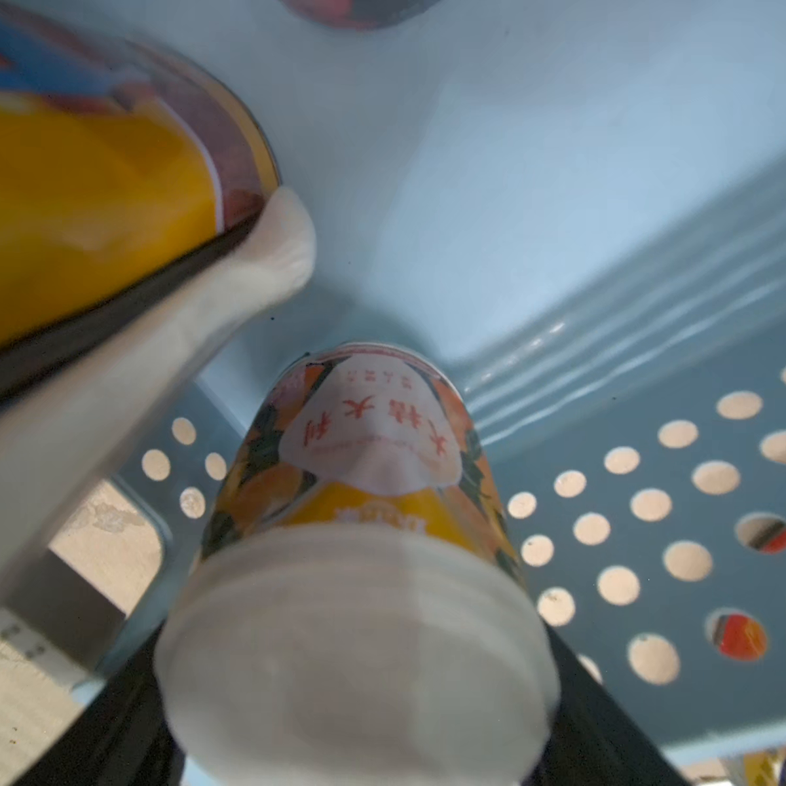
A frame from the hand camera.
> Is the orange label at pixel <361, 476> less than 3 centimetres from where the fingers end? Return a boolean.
false
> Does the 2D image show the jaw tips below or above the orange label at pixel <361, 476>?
below
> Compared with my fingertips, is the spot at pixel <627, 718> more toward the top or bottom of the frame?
bottom
